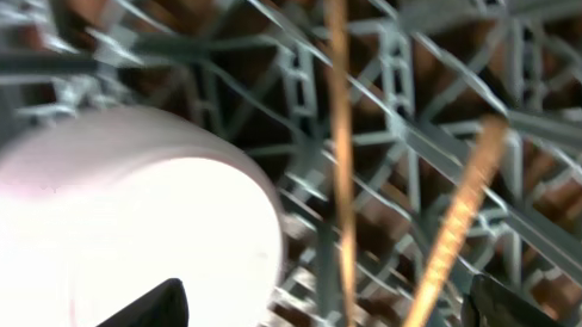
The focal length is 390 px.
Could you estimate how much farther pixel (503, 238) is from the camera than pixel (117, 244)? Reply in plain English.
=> Pixel (503, 238) is more remote from the camera than pixel (117, 244) by 9.2 cm.
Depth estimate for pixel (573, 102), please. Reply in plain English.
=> The distance from the camera to pixel (573, 102) comes out to 19.6 cm.
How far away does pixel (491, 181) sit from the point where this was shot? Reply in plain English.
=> The distance from the camera to pixel (491, 181) is 20.8 cm.
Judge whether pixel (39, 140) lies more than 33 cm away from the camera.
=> No.
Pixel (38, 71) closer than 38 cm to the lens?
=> Yes.
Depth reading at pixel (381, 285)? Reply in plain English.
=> From the lens, pixel (381, 285) is about 22.4 cm away.
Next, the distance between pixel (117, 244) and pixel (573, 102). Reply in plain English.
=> The direct distance between pixel (117, 244) and pixel (573, 102) works out to 22.5 cm.
